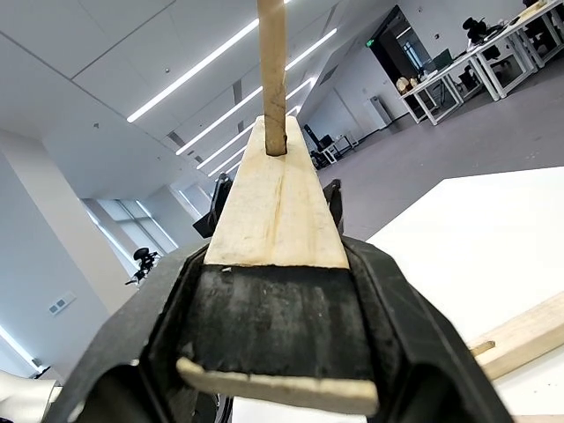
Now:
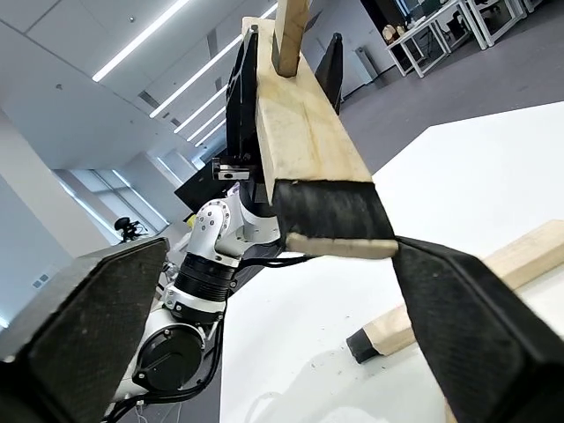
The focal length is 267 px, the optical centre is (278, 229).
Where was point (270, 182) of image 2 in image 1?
moved
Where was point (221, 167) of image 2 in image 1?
moved
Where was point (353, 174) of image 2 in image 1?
moved
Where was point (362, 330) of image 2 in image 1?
hidden
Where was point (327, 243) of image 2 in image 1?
moved
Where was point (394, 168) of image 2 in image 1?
[409, 218]
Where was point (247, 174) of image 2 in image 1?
hidden
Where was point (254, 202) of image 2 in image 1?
hidden
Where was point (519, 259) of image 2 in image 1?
[537, 328]
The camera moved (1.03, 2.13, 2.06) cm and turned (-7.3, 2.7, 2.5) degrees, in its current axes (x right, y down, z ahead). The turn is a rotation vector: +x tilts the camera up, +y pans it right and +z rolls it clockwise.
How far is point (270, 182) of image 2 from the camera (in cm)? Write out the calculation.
Same point in image 1: it moved, so can't triangulate
Depth: about 10.8 cm
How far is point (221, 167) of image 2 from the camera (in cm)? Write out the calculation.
Same point in image 1: it moved, so can't triangulate
Depth: about 20.9 cm
